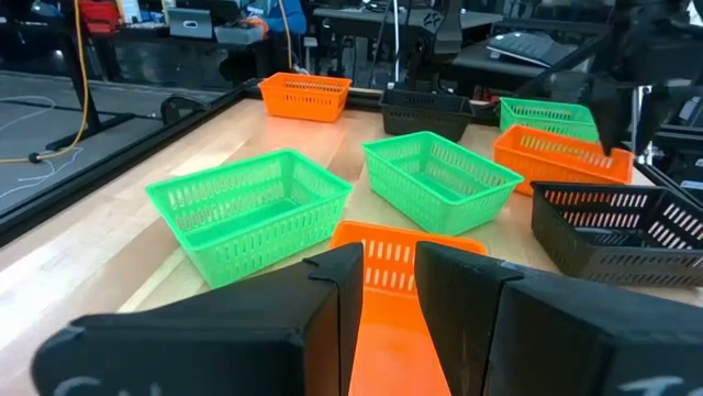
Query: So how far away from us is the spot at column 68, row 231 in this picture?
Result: Close to 34.7cm.
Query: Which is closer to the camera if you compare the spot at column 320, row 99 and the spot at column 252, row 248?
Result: The spot at column 252, row 248 is nearer.
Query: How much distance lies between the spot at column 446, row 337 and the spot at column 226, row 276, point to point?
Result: Best guess: 25.3cm.
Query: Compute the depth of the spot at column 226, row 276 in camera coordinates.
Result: It's roughly 29.3cm from the lens.
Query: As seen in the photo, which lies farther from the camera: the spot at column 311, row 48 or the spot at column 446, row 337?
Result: Farther: the spot at column 311, row 48
